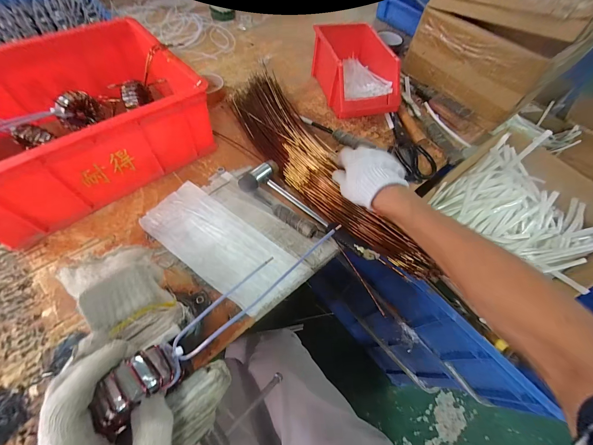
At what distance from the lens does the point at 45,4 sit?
25.01 inches

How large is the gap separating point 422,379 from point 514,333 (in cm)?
72.3

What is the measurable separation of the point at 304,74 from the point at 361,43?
178 millimetres

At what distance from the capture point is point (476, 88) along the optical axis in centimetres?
60.6

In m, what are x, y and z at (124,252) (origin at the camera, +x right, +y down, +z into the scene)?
(-0.236, 0.041, 0.352)

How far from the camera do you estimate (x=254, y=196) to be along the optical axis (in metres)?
0.49

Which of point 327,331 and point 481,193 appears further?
point 327,331

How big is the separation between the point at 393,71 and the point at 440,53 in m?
0.14

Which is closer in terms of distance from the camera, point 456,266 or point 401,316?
point 456,266

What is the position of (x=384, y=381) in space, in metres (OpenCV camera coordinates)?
(0.367, 0.663, 1.064)

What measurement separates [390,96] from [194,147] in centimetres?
46.0

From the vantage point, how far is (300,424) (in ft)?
1.36

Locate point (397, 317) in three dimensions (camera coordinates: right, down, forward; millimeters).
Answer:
(264, 249, 670)

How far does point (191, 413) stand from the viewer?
0.754 feet

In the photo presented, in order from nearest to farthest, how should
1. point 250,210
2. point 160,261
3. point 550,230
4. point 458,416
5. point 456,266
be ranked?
point 456,266 < point 160,261 < point 250,210 < point 550,230 < point 458,416

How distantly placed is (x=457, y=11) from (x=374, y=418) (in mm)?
1313

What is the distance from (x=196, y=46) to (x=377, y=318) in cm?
103.8

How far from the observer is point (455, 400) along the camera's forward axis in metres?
1.05

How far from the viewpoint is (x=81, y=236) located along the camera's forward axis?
1.418ft

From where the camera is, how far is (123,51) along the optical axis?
570 millimetres

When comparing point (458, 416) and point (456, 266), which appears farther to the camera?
point (458, 416)

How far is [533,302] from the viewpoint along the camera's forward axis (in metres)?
0.24

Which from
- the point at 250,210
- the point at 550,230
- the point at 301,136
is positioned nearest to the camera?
the point at 250,210
